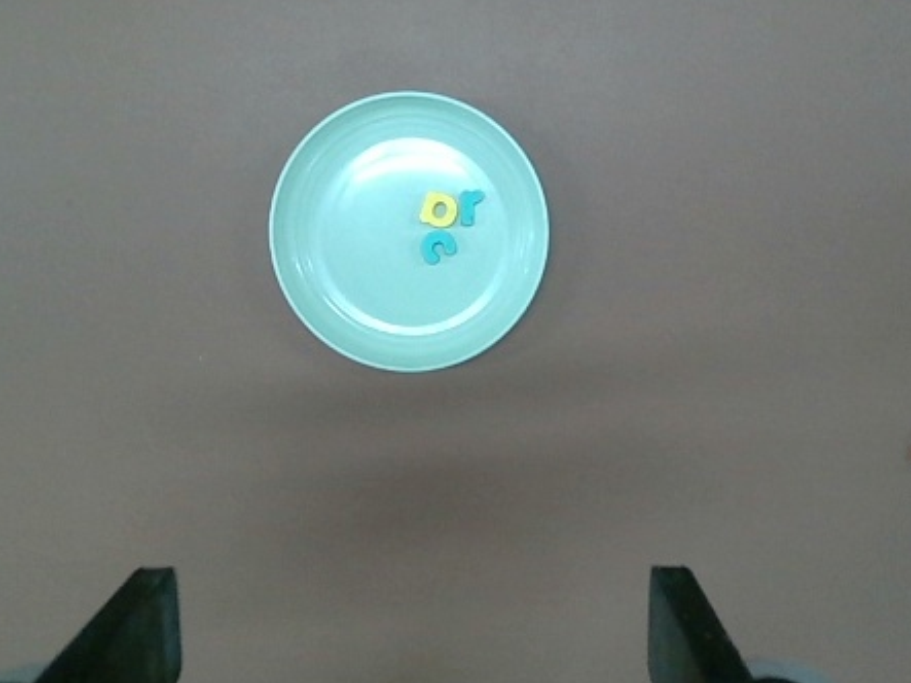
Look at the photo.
Query: How far apart sideways are the gripper tips and the green plate at (408, 217), and in what direction?
Result: Left by 3 cm.
Query: Tell me how much farther the gripper must advance to line up with the green plate at (408, 217).
Result: ~43 cm.
Query: wrist cam: the green plate at (408, 217) above or below the jaws' center line, how far
Result: Up by 7 cm.
